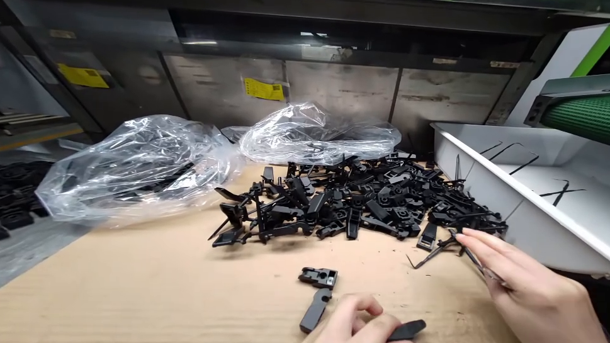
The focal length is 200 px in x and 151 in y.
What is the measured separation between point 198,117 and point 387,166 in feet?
1.77

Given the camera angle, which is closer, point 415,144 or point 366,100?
point 366,100

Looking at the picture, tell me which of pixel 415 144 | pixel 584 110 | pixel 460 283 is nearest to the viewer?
pixel 460 283

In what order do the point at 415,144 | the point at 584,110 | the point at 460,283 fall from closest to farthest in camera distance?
the point at 460,283
the point at 584,110
the point at 415,144

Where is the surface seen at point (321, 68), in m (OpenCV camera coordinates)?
(0.040, -0.318, 0.456)

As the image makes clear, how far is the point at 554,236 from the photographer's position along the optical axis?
0.502ft

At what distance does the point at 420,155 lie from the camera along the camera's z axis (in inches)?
22.57

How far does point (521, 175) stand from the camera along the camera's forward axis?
415 mm

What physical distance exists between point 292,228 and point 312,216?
55 millimetres

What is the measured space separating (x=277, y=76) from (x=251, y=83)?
2.70 inches

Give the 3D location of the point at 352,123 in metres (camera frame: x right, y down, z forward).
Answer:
(0.119, -0.160, 0.482)

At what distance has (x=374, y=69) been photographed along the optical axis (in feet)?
1.36

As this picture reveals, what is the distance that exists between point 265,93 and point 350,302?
0.52 meters

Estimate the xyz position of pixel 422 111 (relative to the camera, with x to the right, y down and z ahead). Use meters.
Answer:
(0.363, -0.252, 0.551)

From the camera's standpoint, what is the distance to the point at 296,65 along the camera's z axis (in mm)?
478

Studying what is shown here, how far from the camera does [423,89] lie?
1.390 feet

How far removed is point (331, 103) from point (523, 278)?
514 mm

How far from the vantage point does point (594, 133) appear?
0.766 feet

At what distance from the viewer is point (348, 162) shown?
39.0 centimetres

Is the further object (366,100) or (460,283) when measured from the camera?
(366,100)

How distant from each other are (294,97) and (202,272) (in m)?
0.49

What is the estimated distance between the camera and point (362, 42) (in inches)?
27.00
